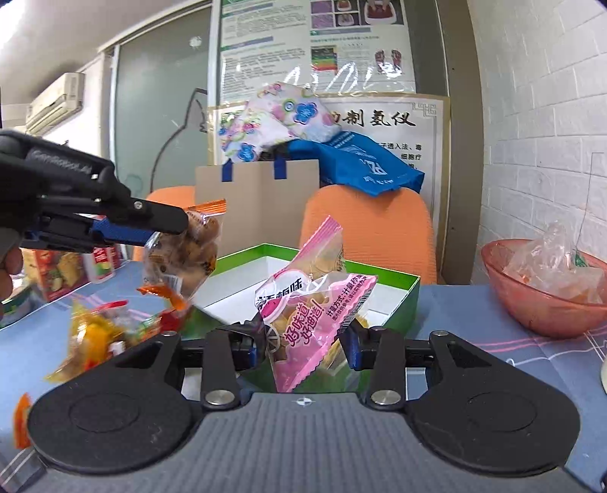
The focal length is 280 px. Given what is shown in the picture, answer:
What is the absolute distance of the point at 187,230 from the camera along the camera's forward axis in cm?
18.5

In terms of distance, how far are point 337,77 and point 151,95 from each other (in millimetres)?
909

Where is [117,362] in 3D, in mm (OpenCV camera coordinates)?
(-53, 33, 61)

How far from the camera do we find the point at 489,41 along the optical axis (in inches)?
23.06

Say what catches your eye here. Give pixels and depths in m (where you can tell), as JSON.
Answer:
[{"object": "red bowl", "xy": [543, 288]}, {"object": "pink snack packet", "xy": [315, 315], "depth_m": 0.113}, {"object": "green box", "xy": [402, 300]}]

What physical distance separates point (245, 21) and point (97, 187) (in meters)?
1.204

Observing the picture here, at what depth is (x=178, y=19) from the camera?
93.9 cm

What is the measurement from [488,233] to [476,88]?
532 millimetres

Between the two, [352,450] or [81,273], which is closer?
[352,450]

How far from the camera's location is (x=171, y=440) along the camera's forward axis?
39 millimetres

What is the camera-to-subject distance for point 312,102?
2.838 ft

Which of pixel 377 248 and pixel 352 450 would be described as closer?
pixel 352 450

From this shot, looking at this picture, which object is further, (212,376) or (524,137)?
(524,137)

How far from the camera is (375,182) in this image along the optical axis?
69.2 cm

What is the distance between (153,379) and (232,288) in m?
0.393

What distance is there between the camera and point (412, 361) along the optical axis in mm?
83

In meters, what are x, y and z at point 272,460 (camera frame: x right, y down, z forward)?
(-0.006, 0.036, 0.036)

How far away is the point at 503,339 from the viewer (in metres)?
0.274
